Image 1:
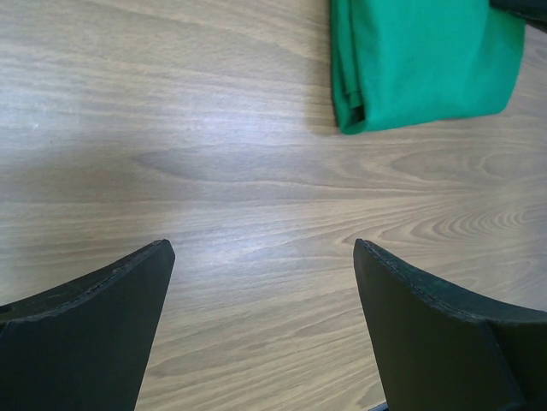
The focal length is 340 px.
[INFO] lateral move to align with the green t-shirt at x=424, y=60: right: 0.126 m
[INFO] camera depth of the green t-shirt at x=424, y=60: 0.268 m
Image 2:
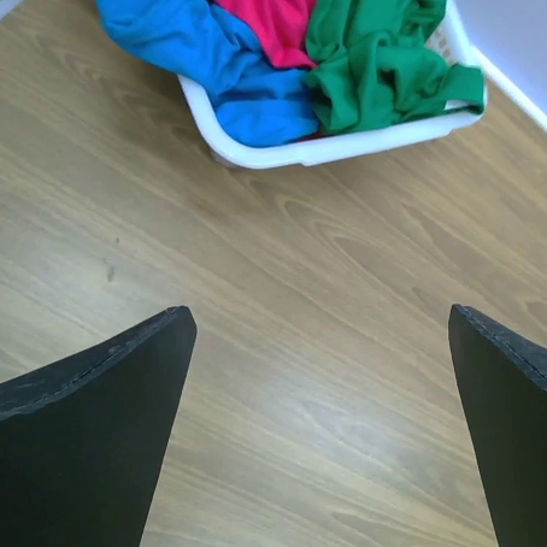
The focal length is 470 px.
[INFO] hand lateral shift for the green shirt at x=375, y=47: right: 0.032 m
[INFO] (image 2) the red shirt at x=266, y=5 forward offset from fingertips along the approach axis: 0.259 m
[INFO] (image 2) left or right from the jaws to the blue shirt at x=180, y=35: left
